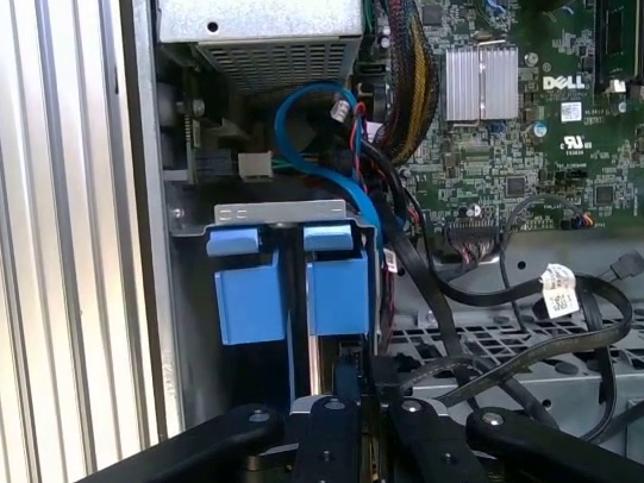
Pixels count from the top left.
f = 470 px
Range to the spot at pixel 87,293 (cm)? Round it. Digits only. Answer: 32
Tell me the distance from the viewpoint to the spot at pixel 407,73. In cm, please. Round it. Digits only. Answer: 21
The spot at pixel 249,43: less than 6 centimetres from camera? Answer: no
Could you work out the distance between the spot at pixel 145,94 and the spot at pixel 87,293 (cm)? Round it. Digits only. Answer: 23
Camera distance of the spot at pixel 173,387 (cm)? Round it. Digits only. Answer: 15
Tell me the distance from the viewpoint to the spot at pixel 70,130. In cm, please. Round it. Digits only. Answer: 31
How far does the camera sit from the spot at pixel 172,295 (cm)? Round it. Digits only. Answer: 15
